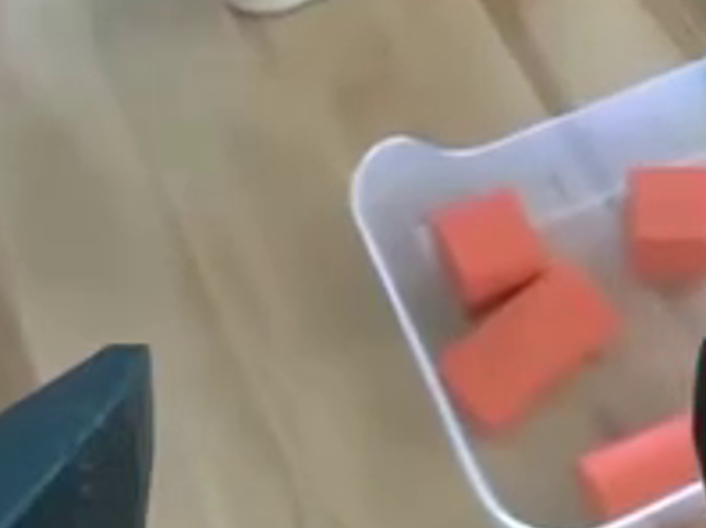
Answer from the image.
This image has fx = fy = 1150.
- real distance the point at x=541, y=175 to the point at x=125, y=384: 14.2 inches.
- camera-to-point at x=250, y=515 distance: 16.0 inches.
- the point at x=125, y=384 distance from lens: 3.8 inches.
